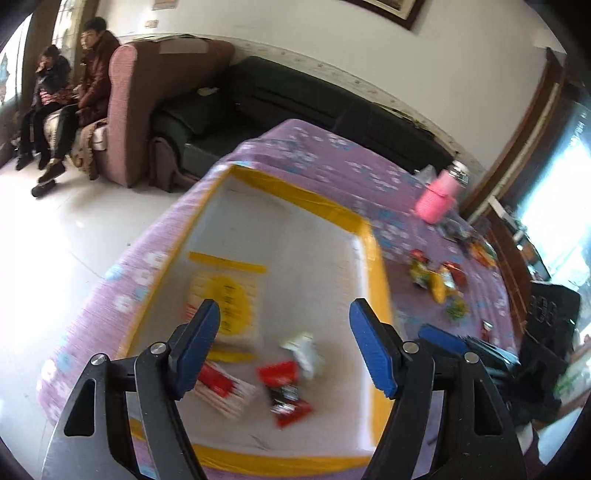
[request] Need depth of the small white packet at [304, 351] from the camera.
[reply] 19.1 centimetres
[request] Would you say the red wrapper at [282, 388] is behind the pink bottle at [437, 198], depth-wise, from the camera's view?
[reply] Nope
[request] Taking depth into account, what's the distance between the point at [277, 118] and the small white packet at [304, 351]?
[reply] 148.1 centimetres
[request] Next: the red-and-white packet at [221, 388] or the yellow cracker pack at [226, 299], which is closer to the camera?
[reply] The red-and-white packet
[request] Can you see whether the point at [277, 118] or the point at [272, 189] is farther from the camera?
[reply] The point at [277, 118]
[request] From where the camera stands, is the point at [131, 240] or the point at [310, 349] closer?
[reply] The point at [310, 349]
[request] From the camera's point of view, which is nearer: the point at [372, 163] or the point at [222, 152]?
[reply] The point at [372, 163]
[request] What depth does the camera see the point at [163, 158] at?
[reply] 114.0 centimetres
